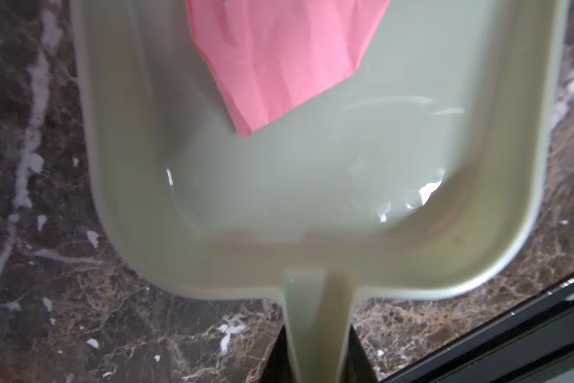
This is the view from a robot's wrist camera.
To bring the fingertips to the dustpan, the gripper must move 1 in to the right, 2 in up and 1 in forward.
